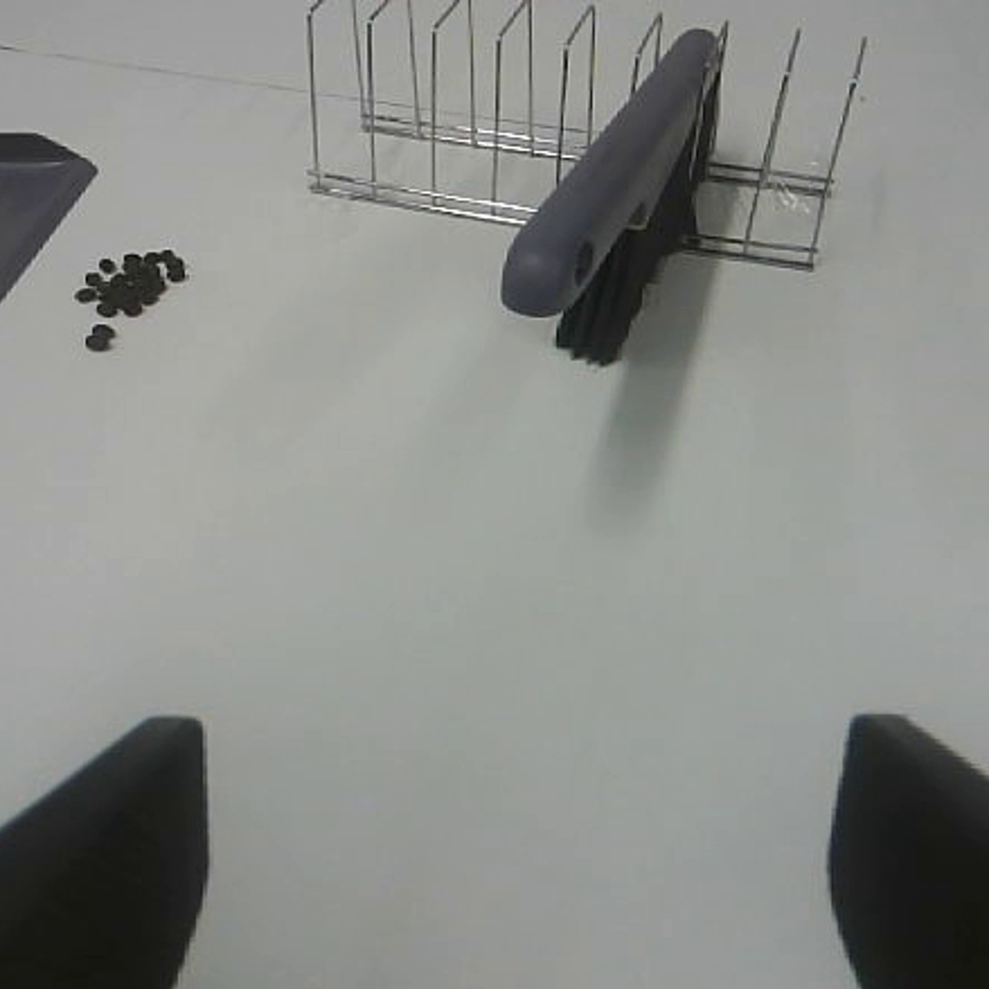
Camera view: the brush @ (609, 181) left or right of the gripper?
right
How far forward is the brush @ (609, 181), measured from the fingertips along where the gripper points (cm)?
about 37.3 cm
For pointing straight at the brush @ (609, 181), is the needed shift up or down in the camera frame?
up
